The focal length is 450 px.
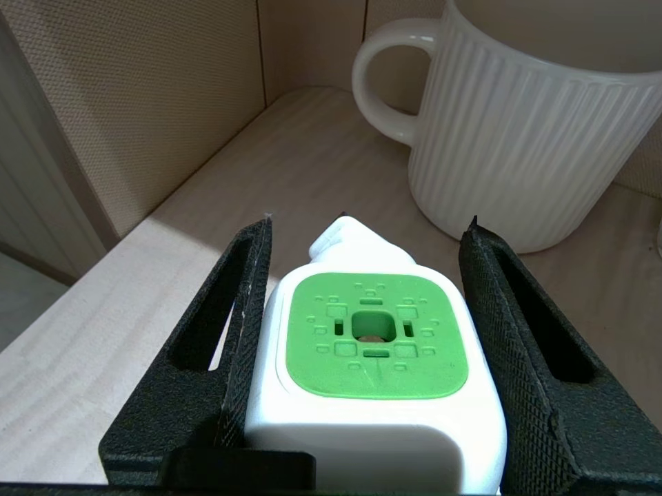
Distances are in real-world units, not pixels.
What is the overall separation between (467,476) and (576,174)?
13.7 centimetres

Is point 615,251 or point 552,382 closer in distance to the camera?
point 552,382

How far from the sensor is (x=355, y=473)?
0.079 metres

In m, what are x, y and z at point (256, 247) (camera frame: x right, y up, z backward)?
(-0.019, 0.000, -0.114)

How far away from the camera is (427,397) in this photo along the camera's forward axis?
3.25 inches

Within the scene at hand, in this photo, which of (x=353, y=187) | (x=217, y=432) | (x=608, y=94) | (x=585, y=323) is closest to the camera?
(x=217, y=432)

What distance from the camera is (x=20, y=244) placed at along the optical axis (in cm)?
101.8

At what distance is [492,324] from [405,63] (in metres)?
0.157

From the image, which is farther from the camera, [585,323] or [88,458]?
[585,323]

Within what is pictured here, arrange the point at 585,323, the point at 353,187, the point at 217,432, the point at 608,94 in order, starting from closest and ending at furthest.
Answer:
the point at 217,432 < the point at 608,94 < the point at 585,323 < the point at 353,187

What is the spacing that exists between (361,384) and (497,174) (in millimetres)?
127

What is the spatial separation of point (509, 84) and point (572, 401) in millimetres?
115

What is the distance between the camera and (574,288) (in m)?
0.201

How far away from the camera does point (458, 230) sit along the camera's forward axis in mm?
209

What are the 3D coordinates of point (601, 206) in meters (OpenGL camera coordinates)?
(0.142, 0.022, -0.233)

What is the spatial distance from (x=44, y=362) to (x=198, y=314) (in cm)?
11.0

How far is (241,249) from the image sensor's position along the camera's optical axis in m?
0.115

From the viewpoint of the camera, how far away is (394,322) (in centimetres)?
9.5

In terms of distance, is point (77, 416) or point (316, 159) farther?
point (316, 159)

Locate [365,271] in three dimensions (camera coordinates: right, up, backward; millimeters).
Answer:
(8, -5, -107)

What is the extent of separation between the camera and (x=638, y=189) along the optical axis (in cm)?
24.1

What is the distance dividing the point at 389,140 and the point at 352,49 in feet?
0.208

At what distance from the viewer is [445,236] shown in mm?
216
